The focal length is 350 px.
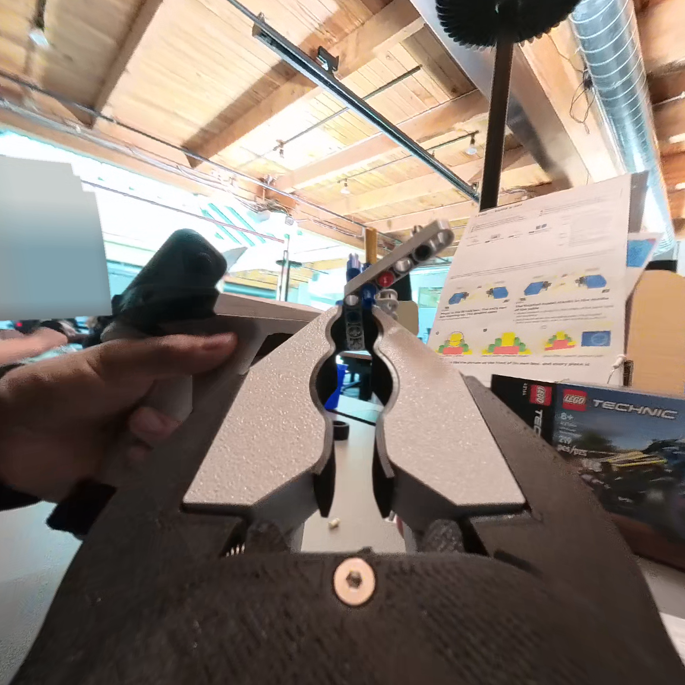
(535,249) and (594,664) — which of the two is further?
(535,249)

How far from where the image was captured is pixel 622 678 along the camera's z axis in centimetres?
4.1

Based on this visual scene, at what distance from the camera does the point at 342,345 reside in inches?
5.07

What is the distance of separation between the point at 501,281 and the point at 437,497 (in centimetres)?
59.8

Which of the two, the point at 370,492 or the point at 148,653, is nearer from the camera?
the point at 148,653

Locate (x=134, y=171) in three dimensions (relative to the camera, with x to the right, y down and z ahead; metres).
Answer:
(-2.733, -2.264, 4.649)

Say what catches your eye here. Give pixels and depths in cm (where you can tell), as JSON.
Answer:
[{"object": "instruction sheet", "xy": [536, 283], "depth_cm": 54.0}, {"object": "light grey beam", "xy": [406, 259], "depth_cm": 12.1}, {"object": "small black tyre", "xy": [340, 430]}]

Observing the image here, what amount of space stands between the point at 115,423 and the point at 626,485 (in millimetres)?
398

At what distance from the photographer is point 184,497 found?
0.216 ft

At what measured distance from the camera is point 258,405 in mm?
85

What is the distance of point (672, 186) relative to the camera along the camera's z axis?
160.12 inches

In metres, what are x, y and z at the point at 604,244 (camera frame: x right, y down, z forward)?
(0.393, -0.148, 0.505)

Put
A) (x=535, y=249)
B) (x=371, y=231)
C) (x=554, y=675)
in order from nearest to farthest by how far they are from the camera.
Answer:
(x=554, y=675)
(x=371, y=231)
(x=535, y=249)

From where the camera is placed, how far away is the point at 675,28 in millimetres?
2331

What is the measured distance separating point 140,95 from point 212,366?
5.115m

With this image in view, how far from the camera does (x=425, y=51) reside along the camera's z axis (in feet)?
9.796

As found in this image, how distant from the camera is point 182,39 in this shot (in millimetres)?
3123

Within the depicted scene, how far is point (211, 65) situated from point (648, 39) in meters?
3.668
